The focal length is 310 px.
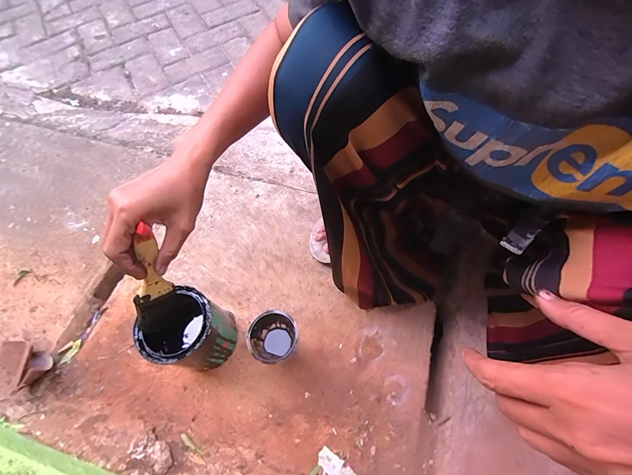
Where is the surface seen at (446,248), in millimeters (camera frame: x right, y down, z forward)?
(230, 20, 544)

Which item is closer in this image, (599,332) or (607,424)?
(607,424)

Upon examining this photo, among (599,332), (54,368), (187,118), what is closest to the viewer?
(599,332)

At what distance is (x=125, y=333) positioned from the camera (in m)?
0.524

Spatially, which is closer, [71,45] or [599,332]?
[599,332]

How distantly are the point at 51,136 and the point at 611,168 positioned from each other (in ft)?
3.205

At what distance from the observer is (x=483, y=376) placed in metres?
0.184

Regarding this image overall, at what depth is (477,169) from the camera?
9.59 inches

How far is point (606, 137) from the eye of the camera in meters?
0.184

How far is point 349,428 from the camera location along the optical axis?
0.450 metres

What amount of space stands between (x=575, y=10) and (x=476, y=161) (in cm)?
10.2

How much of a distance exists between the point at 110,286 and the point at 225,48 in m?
0.830

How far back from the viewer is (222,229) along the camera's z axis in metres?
0.607

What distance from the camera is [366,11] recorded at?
7.67 inches

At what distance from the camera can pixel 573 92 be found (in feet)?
0.537

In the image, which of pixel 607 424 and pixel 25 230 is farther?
pixel 25 230

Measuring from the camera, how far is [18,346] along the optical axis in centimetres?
48.0

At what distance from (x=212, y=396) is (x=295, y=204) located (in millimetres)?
364

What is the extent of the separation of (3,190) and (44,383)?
431 mm

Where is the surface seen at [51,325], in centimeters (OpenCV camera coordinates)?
(-45.0, 15.0, 52.6)

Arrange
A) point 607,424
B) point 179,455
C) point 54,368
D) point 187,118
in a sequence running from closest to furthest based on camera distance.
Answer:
1. point 607,424
2. point 179,455
3. point 54,368
4. point 187,118

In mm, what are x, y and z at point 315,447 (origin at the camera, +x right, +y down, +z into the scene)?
(0, 299, 441)

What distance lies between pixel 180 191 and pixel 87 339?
1.337 feet
